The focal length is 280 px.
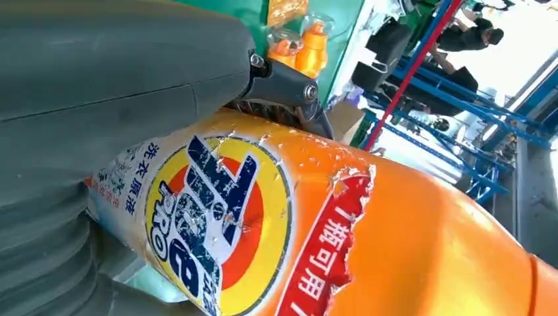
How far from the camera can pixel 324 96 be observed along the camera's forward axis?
0.954 metres

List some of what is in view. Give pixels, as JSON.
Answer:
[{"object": "label", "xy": [216, 218]}]

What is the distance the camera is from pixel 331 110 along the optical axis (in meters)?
1.101
